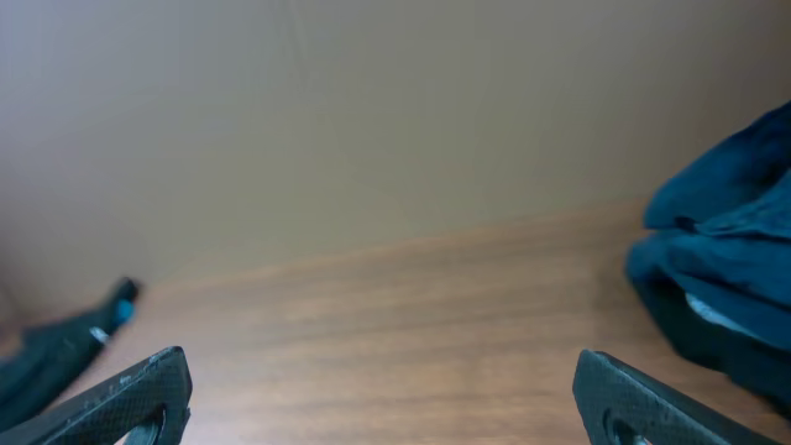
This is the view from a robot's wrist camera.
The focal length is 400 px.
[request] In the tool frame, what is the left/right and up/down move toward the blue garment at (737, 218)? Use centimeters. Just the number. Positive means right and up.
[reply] (+23.1, -3.8)
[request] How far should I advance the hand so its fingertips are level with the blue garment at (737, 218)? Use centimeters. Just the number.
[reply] 17.4
